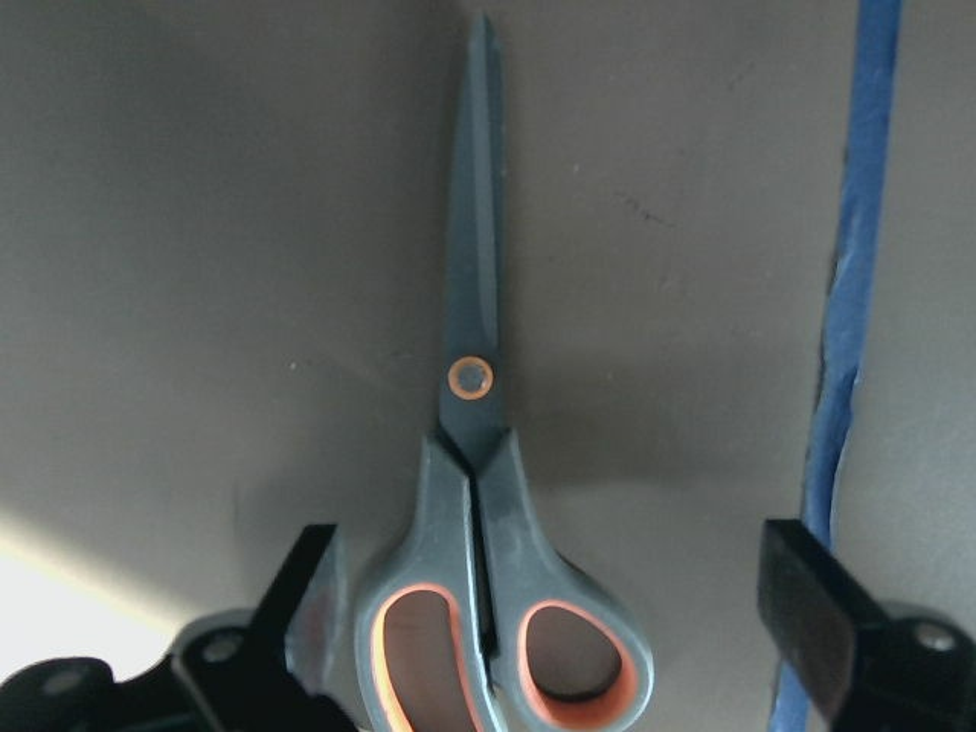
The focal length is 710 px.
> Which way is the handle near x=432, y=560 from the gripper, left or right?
left
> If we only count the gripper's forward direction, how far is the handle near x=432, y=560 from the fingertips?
about 1.6 cm
